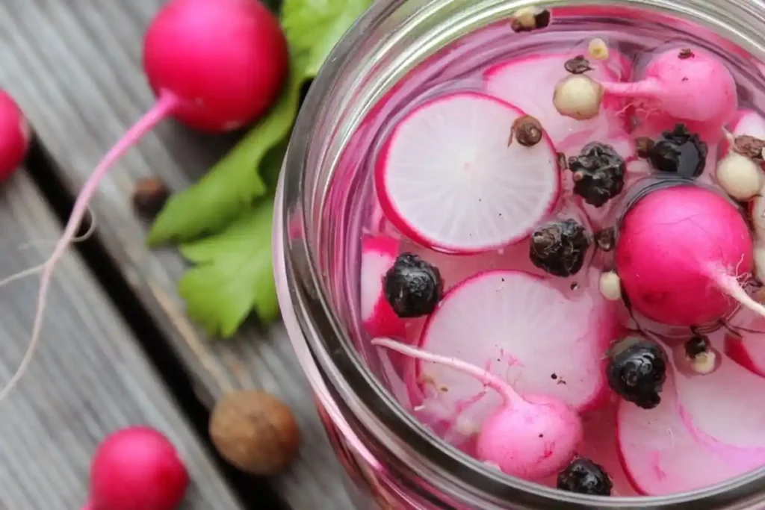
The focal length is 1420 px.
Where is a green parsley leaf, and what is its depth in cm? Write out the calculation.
Position in the image: (228, 179)
Endpoints: (158, 245), (301, 78)
Size in the image = √((301 − 158)² + (245 − 78)²) = 220 px
Physical size ≈ 2.6 cm
Depth = focal length × physical size / size in the image = 1420 × 2.6 / 220 = 16.8 cm
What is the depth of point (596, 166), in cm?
12.7
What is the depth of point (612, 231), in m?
0.129
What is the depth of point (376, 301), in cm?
13.0
